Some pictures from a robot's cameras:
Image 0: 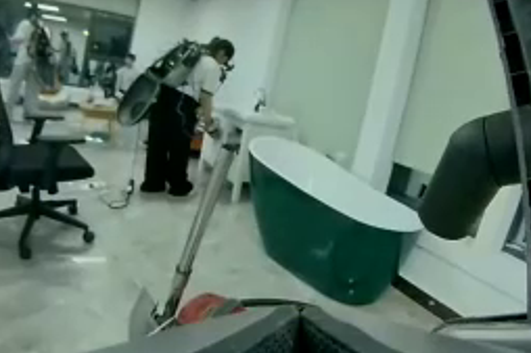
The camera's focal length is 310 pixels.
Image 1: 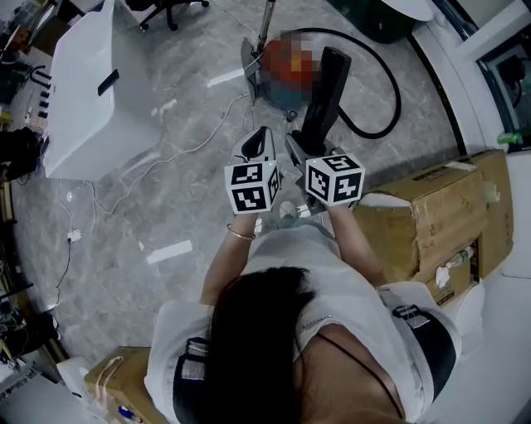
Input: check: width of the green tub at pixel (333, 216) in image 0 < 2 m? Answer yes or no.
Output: Yes.
